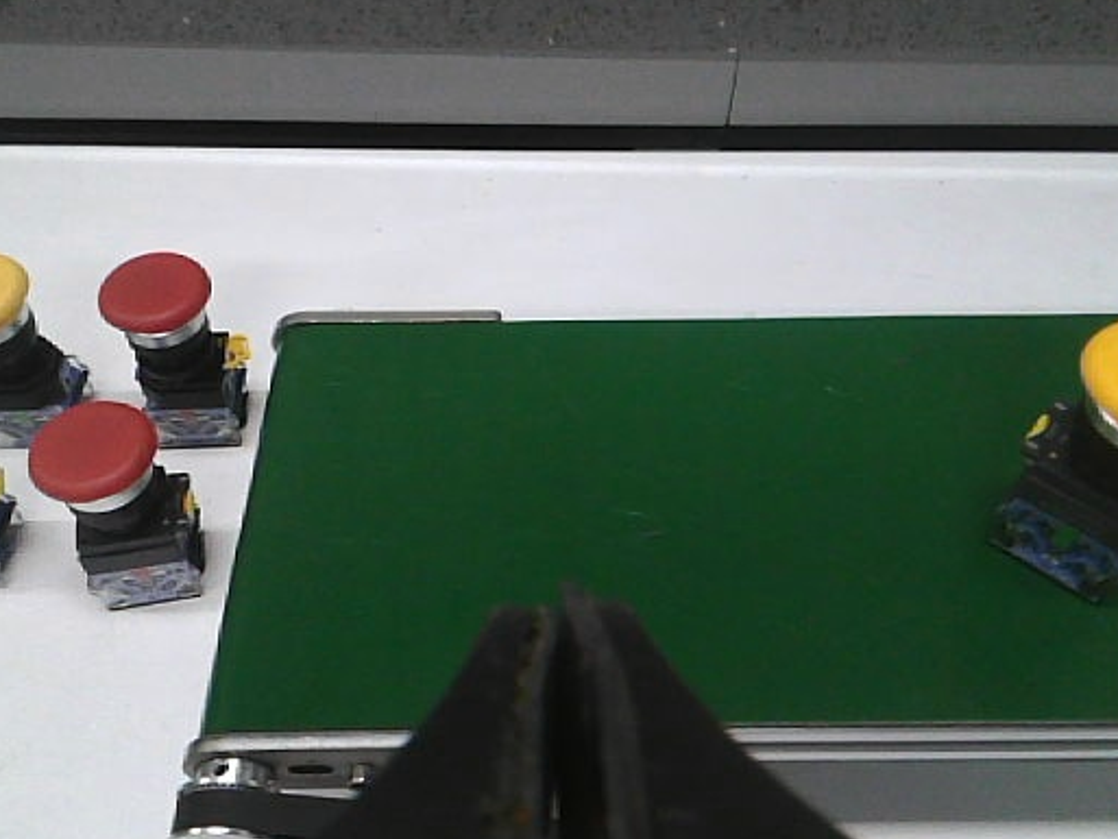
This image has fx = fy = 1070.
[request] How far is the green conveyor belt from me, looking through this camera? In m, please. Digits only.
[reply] 0.329
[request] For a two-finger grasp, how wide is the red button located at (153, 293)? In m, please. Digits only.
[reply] 0.037
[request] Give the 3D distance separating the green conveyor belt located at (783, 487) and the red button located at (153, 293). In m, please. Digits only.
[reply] 0.223
